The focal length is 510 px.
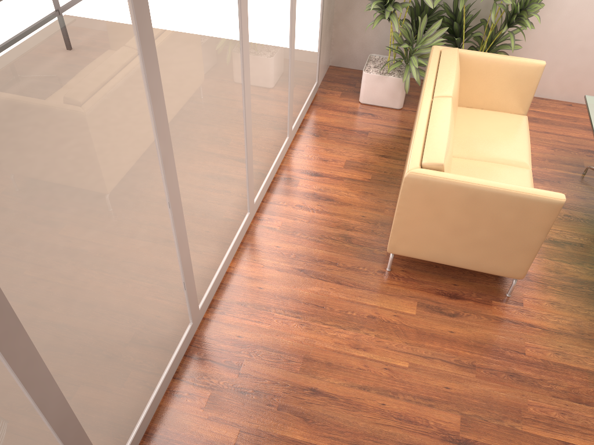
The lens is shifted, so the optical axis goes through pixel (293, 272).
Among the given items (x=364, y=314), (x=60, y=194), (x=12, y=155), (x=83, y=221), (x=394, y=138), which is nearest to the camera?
(x=12, y=155)

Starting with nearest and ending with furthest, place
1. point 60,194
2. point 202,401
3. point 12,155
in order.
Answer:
point 12,155 → point 60,194 → point 202,401

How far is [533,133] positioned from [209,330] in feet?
11.6

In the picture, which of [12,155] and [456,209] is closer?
[12,155]

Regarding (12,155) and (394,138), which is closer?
(12,155)

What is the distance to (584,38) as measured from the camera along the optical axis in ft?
15.3

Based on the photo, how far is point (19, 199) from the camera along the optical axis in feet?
4.50

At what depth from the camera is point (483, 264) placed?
3.17 metres

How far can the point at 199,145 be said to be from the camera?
249 cm

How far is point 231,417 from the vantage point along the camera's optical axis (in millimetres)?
2676

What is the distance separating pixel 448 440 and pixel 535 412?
0.53 m

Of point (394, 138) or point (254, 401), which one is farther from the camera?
point (394, 138)

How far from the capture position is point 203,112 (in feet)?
8.05

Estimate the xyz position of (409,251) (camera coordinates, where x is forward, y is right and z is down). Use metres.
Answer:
(3.25, 0.74, -0.13)

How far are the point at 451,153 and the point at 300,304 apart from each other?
1.31 metres

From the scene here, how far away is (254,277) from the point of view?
3.36m

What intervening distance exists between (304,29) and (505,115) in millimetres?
1730

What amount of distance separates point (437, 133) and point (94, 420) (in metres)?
2.42

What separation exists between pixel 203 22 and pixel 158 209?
0.85 meters

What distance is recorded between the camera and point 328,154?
4.34m

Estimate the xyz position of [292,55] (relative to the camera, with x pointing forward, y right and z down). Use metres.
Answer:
(3.82, 0.00, -1.62)

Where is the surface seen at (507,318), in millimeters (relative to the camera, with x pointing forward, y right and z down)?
(3184, 1331, 291)

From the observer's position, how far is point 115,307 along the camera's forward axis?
2016 millimetres
